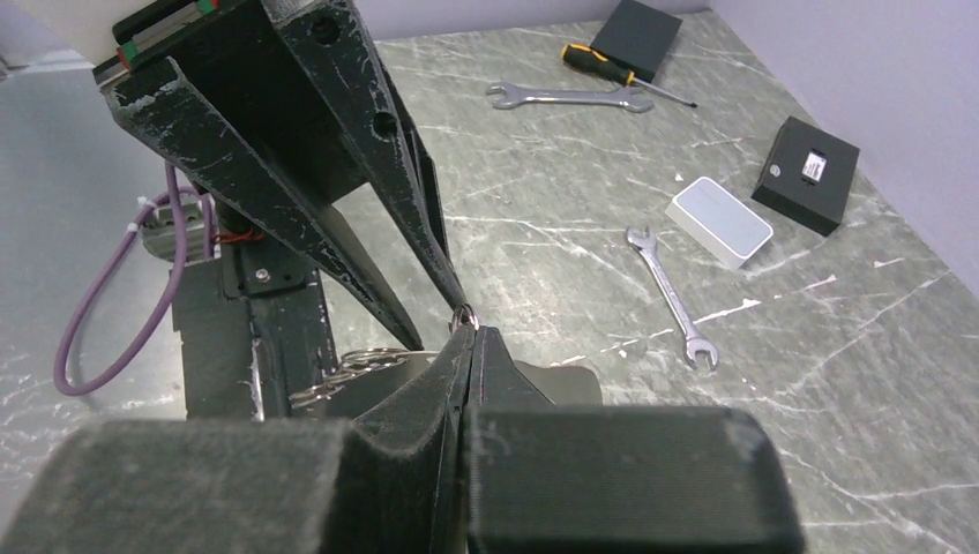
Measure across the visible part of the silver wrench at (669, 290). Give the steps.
True size ≈ 14.5 cm
Edges: (640, 232), (700, 352)
Apparent size = √((700 - 640)² + (352 - 232)²) = 134 px
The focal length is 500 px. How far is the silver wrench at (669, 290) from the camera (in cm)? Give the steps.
Depth = focal length · true size / apparent size = 500 · 14.5 / 134 = 54.1 cm
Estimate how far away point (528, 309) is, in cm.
49.1
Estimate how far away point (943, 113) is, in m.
0.574
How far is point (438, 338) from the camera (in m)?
0.463
